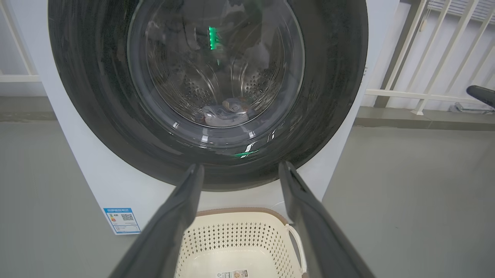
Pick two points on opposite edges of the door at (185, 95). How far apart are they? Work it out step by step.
Real span ≈ 46.0 cm
Edge pixels: (68, 95), (355, 95)
Span in pixels = 355 − 68 = 287 px
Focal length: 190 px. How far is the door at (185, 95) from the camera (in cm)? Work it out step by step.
Distance = focal length × real span / span in pixels = 190 × 46.0 / 287 = 30.5 cm
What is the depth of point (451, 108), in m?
1.334
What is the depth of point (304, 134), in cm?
36.7
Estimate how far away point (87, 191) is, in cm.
63.7
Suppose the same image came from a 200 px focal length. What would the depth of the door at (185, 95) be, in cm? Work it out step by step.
Distance = focal length × real span / span in pixels = 200 × 46.0 / 287 = 32.1 cm
